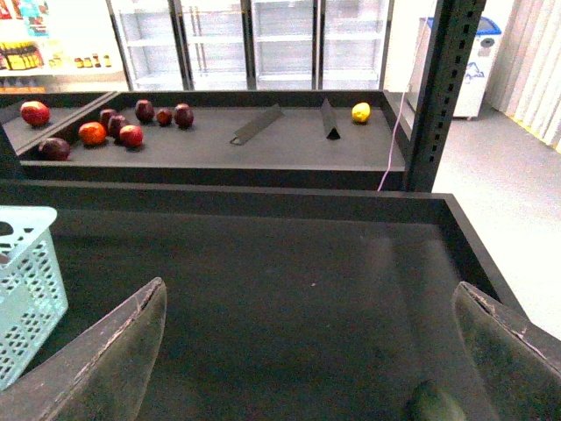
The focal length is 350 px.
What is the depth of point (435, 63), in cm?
65.4
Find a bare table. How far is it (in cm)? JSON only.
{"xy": [262, 281], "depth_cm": 66.6}
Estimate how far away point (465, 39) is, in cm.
60.1
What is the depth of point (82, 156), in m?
1.156
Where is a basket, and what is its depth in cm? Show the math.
Position in the image: (27, 289)
Opposite edges: (34, 207), (34, 356)
Size in pixels = 356 − 207 = 149 px
Physical size ≈ 22.5 cm
Distance = focal length × physical size / size in pixels = 350 × 22.5 / 149 = 52.9 cm
